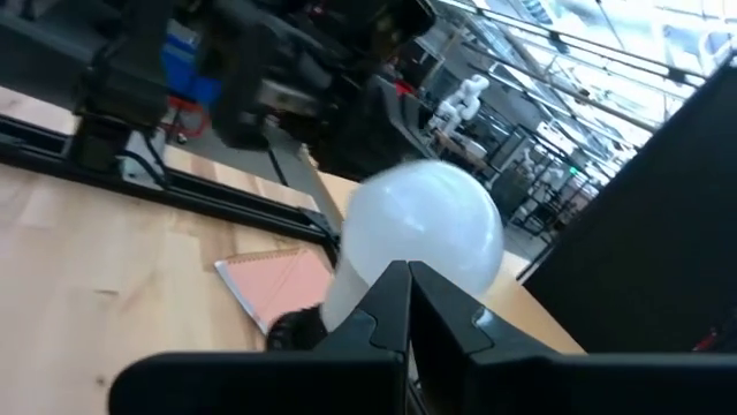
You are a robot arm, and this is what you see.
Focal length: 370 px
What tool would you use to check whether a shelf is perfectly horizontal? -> A spirit level
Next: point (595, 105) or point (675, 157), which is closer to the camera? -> point (675, 157)
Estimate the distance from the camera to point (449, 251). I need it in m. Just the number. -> 0.121
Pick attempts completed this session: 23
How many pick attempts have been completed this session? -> 23 pick attempts
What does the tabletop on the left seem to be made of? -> Light-coloured wood
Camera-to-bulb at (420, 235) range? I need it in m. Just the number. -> 0.122
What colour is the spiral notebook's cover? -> The notebook's cover is a salmon pink.
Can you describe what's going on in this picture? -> A dark gripper reaches in from the bottom edge towards a rounded, whitish object above a work surface. A spiral-bound notebook lies nearby, with blurry dark equipment behind it. The background looks like a large, bright workshop or lab with more machines in it.
